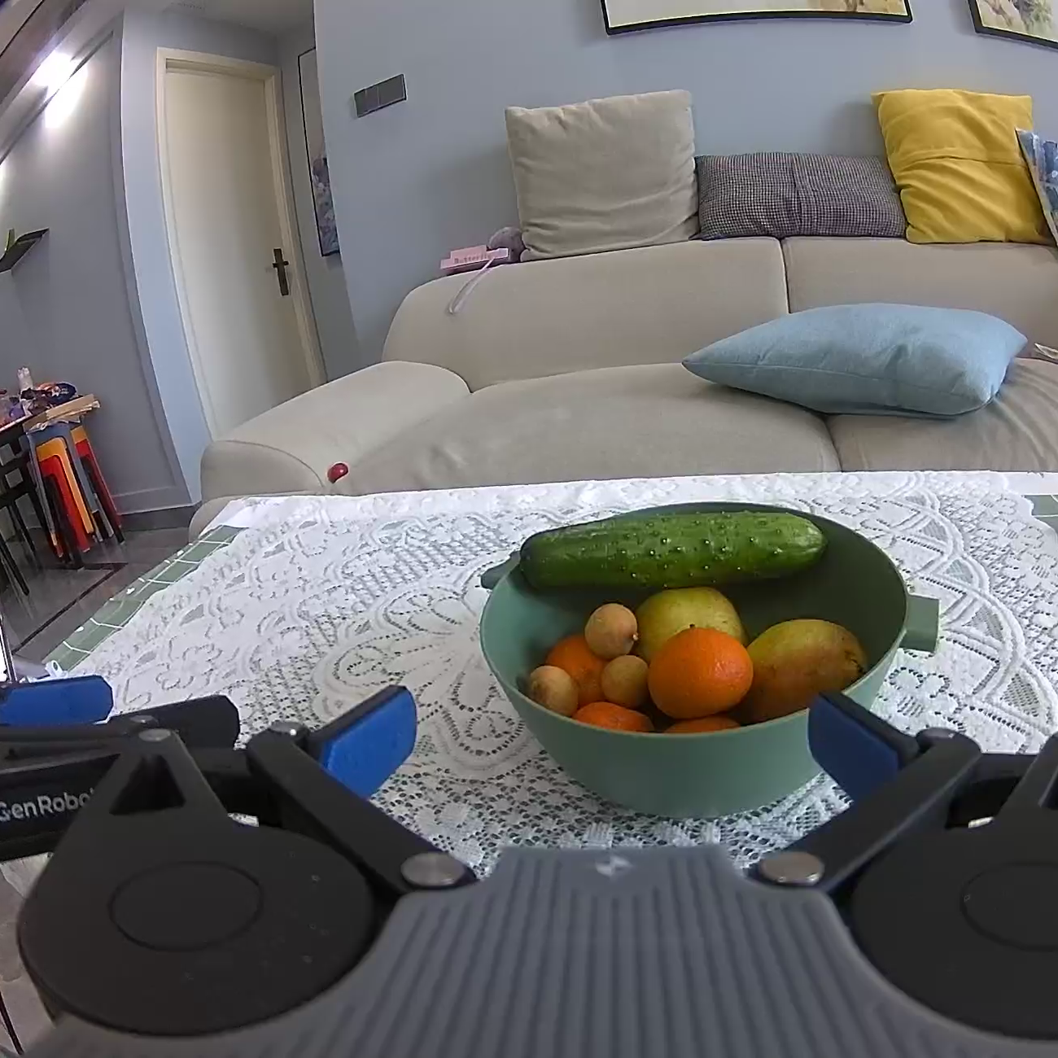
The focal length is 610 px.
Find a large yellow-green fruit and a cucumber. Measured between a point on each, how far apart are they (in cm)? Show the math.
Large yellow-green fruit: pixel (671, 611), depth: about 29.3 cm
Cucumber: pixel (720, 545), depth: about 30.1 cm
Offset in the image plane: about 4.1 cm
Depth offset = 30.1 - 29.3 = 0.8 cm
Distance = sqrt(offset in the image plane^2 + depth offset^2) = sqrt(4.1^2 + 0.8^2) = 4.2 cm
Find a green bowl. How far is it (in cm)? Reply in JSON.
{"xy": [715, 773], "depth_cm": 19.8}
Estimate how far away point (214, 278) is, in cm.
206.0
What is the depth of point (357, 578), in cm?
51.0
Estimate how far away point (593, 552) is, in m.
0.300
